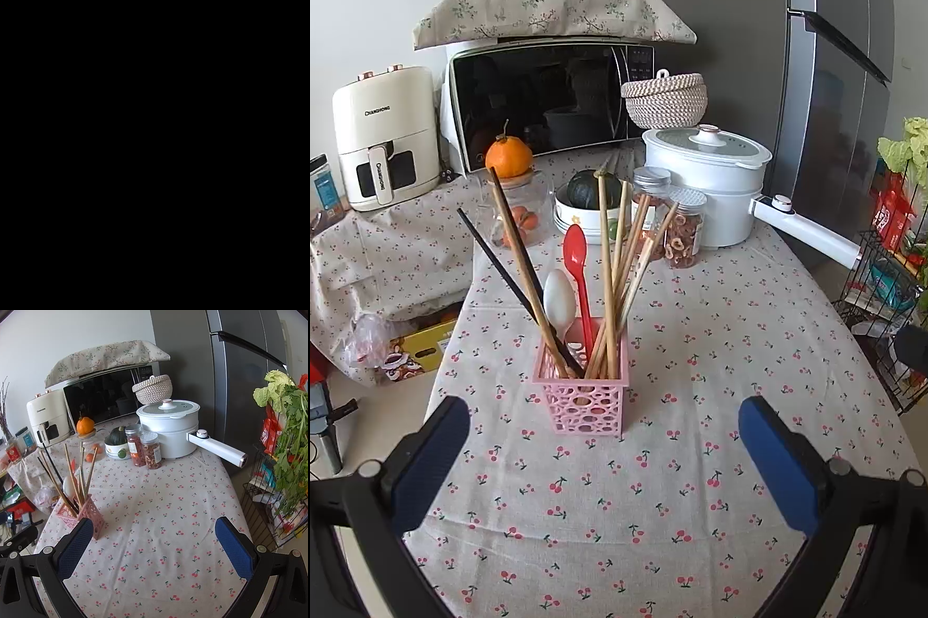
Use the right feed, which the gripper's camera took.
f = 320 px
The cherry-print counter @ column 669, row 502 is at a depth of 255 mm.
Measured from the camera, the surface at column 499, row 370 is 365 mm away.
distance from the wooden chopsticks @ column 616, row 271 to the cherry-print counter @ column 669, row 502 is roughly 215 mm
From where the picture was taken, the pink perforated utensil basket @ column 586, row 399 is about 265 mm away.
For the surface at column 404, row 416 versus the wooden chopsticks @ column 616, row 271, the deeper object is the surface at column 404, row 416.
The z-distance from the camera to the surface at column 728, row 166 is 433 mm.
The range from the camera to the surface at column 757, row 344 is 401 mm.
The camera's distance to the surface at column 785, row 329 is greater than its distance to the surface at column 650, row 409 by 89 mm.
